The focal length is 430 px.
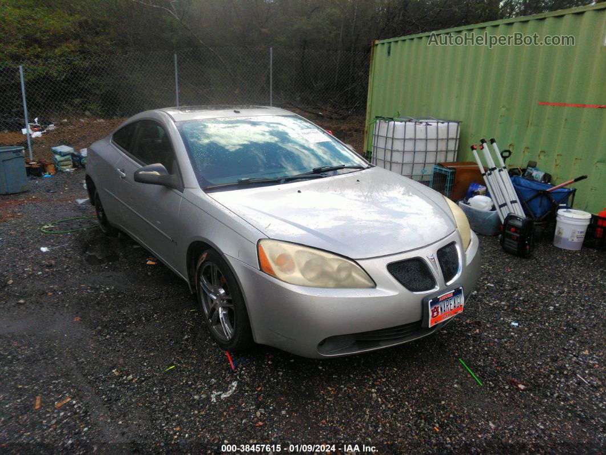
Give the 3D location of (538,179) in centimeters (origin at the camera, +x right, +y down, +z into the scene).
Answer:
(302, -62, 556)

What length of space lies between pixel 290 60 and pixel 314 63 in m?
0.81

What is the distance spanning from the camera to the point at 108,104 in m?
13.0

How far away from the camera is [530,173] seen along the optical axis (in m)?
5.69

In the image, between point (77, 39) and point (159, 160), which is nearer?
point (159, 160)

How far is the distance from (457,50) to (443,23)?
9.99 m

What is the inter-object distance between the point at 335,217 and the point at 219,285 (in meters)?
0.87

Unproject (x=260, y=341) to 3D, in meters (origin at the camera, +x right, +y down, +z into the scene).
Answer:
(-0.24, 0.66, 2.52)

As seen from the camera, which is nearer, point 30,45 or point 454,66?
point 454,66

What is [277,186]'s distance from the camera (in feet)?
10.1

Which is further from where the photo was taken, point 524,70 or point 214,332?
point 524,70

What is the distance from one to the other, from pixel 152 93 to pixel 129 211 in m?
10.1

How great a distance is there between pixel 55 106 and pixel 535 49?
12329 mm

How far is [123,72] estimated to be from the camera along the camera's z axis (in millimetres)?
12648

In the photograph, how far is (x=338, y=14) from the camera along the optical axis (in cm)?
1490

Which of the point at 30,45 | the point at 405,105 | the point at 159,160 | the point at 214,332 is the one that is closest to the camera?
the point at 214,332

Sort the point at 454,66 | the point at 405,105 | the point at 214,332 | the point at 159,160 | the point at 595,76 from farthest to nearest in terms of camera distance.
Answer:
1. the point at 405,105
2. the point at 454,66
3. the point at 595,76
4. the point at 159,160
5. the point at 214,332

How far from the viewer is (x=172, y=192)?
3.19 meters

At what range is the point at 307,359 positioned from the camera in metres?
2.82

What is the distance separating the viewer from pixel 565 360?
2.81m

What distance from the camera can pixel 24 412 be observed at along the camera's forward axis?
232 centimetres

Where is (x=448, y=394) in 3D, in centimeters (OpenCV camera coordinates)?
(83, 95, 248)

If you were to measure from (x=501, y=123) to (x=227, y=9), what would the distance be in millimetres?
12255
